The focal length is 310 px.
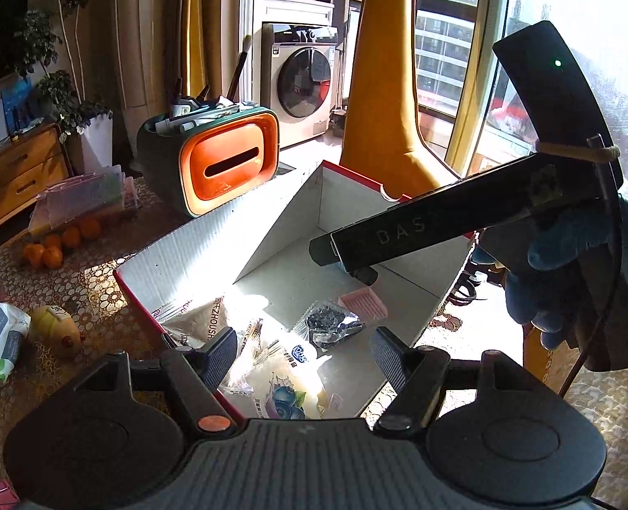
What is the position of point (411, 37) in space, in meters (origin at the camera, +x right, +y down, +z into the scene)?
(0.209, -0.460, 0.511)

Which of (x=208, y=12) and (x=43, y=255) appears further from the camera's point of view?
(x=208, y=12)

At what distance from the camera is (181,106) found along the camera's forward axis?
1.294ft

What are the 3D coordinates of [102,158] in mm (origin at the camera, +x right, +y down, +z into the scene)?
(-1144, -530, 1328)

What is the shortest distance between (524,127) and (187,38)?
203.8 centimetres

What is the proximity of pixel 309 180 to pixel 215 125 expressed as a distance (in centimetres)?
14.5

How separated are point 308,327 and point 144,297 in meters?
0.158

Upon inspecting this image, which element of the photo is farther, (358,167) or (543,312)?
(358,167)

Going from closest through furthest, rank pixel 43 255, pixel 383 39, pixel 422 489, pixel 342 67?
pixel 422 489
pixel 43 255
pixel 383 39
pixel 342 67

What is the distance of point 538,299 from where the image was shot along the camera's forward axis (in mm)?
124

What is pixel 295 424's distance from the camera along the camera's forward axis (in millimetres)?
59

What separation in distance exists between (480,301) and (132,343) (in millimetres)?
428

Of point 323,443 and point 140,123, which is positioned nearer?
point 323,443

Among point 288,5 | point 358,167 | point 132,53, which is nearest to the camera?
point 358,167

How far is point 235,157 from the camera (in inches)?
16.78

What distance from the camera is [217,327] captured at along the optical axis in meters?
0.261

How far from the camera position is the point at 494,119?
171.0cm

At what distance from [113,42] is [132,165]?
2.450ft

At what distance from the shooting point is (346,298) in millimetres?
344

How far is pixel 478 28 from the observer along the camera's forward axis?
66.5 centimetres

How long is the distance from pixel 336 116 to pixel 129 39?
1574mm

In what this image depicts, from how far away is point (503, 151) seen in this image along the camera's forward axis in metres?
1.770

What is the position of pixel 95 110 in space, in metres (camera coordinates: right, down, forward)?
(-1.098, -0.737, 1.142)
